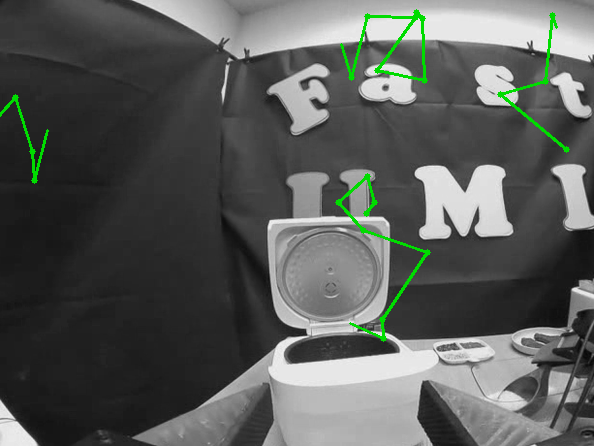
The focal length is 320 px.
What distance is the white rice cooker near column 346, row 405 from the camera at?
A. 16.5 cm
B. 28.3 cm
B
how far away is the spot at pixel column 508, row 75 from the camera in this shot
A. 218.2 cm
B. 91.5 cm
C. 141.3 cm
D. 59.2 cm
B
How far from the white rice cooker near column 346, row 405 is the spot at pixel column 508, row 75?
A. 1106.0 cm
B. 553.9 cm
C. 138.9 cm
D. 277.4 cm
C
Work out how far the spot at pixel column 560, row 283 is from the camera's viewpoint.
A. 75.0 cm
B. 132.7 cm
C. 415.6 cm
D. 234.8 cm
A
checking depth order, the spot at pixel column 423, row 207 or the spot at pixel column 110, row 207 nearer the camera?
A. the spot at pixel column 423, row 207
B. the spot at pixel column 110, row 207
B
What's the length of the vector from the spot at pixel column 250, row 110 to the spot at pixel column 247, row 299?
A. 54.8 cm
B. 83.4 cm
B
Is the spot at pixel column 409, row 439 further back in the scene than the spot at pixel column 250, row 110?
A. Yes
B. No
B
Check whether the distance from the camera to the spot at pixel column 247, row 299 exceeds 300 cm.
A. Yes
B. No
B
